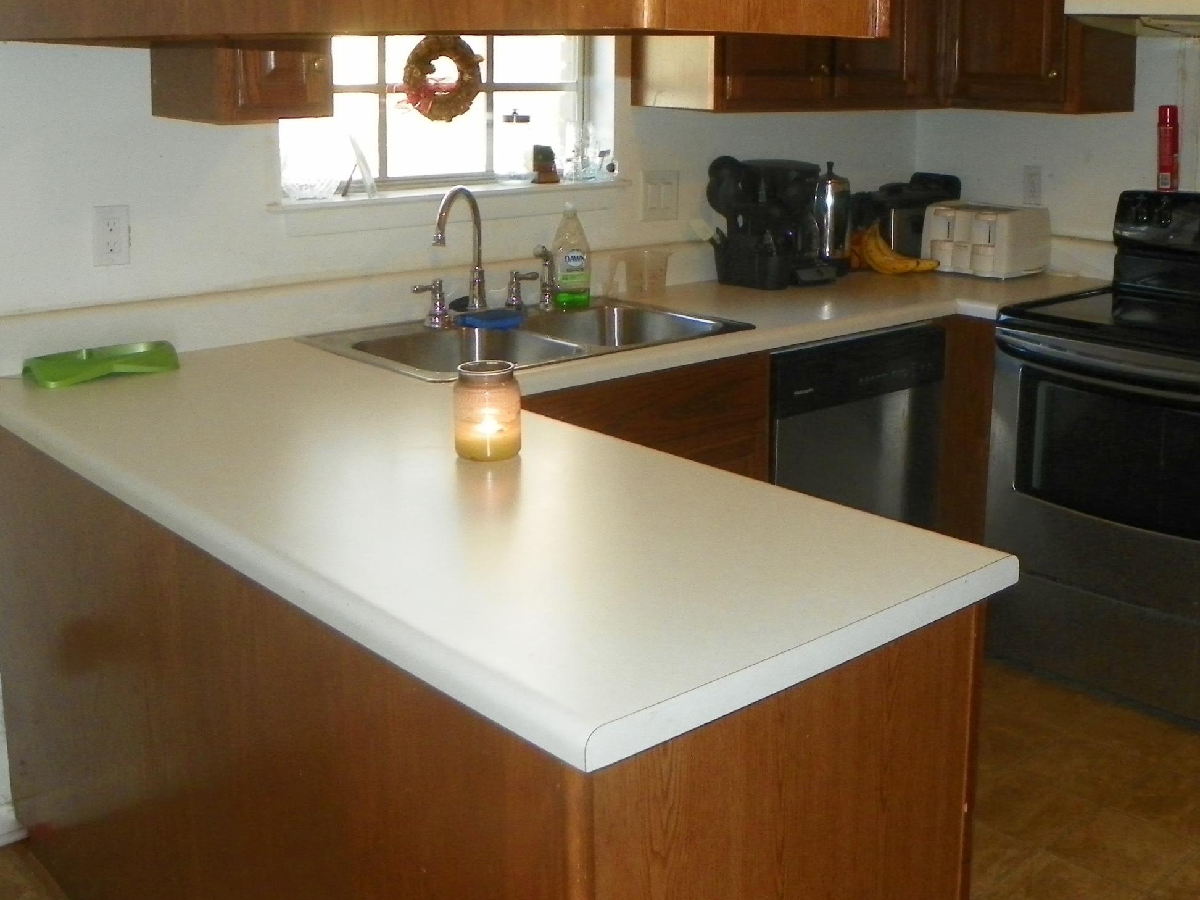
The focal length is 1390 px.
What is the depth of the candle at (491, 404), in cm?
207.3
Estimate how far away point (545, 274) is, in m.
3.23
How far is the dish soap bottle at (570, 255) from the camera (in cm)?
331.8
